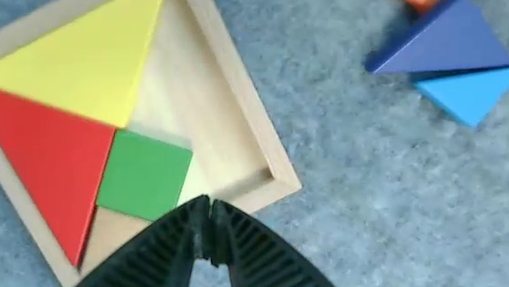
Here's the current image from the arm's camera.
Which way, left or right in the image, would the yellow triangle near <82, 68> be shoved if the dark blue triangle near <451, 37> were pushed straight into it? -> Left.
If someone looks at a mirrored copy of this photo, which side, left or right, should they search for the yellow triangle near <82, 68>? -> Right.
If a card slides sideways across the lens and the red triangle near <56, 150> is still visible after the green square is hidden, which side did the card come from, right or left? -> Right.
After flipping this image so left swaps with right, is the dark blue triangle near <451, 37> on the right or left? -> Left.
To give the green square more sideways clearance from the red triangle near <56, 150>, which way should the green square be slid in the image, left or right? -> Right.
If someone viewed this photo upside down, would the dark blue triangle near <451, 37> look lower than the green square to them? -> Yes.
